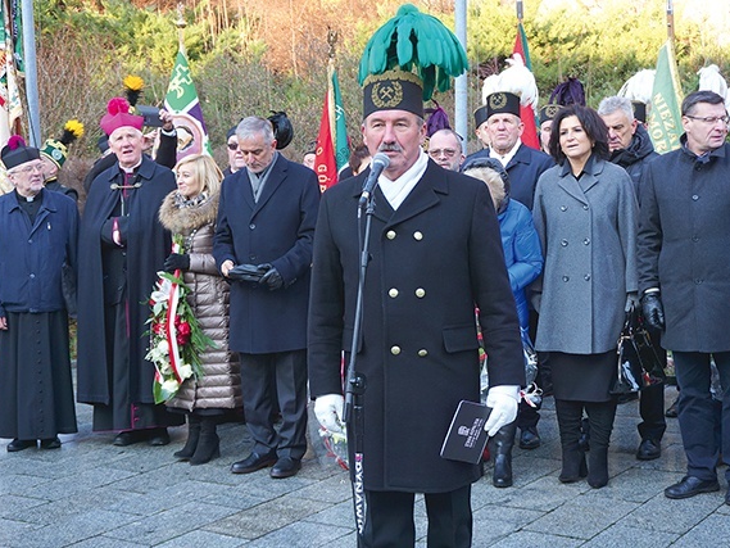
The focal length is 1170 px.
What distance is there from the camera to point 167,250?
25.0 feet

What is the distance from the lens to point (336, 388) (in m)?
4.05

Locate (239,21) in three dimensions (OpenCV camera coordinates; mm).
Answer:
(-2963, -5957, 27564)

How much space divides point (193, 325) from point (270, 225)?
2.71 ft

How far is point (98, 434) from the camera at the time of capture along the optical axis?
809cm

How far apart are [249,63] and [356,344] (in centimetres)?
1853

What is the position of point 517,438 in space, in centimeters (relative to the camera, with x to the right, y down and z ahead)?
(96, 103, 734)

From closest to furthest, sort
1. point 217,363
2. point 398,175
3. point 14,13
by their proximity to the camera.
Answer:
1. point 398,175
2. point 217,363
3. point 14,13

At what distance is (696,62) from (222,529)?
55.6 ft

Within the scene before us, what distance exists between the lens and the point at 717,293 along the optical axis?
5798 millimetres

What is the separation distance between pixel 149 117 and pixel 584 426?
3670mm

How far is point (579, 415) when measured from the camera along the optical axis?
20.6 feet

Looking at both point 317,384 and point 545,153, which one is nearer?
point 317,384

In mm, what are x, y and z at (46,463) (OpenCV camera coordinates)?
(-1985, 1185, 7291)

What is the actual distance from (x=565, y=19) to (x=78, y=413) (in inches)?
580

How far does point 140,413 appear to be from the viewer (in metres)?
7.56

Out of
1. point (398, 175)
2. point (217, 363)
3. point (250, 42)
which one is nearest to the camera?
point (398, 175)

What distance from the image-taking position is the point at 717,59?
19670mm

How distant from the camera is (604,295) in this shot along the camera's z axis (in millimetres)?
6174

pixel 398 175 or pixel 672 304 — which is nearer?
pixel 398 175

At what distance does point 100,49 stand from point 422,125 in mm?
19147

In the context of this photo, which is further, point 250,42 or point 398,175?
point 250,42

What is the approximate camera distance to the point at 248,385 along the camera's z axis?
6860 millimetres
